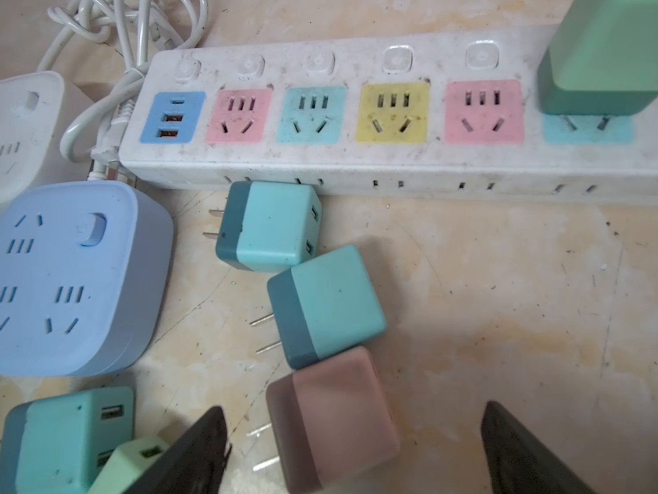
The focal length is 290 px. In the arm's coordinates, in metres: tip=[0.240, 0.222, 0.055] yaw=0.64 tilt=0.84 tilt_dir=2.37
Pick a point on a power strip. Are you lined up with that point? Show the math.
Power strip: pixel (413, 115)
Going straight down, the gripper lands at: (357, 415)
Offset right in the picture ~ 0.030 m
Offset up in the picture ~ 0.122 m
Picture right, in the arm's axes = (cos(yaw), sin(yaw)) = (cos(0.64), sin(0.64)) = (0.802, 0.597)
Picture up, in the arm's axes = (-sin(yaw), cos(yaw)) = (-0.597, 0.802)
Move = offset right * picture right + offset up * picture up = 0.030 * (0.802, 0.597) + 0.122 * (-0.597, 0.802) = (-0.049, 0.116) m
Goal = tip + move = (0.240, 0.222) + (-0.049, 0.116) = (0.191, 0.338) m
Length of the move = sqrt((-0.049)**2 + 0.116**2) = 0.126 m
Lined up (within 0.02 m)? 0.126 >= 0.02, so no
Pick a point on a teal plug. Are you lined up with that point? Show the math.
Teal plug: pixel (63, 433)
Going straight down, the gripper lands at: (357, 415)
Offset right in the picture ~ -0.132 m
Offset up in the picture ~ -0.009 m
Picture right, in the arm's axes = (cos(yaw), sin(yaw)) = (cos(0.64), sin(0.64)) = (0.802, 0.597)
Picture up, in the arm's axes = (-sin(yaw), cos(yaw)) = (-0.597, 0.802)
Move = offset right * picture right + offset up * picture up = -0.132 * (0.802, 0.597) + (-0.009) * (-0.597, 0.802) = (-0.100, -0.086) m
Goal = tip + move = (0.240, 0.222) + (-0.100, -0.086) = (0.140, 0.136) m
Length of the move = sqrt((-0.100)**2 + (-0.086)**2) = 0.132 m
Lined up (within 0.02 m)? 0.132 >= 0.02, so no
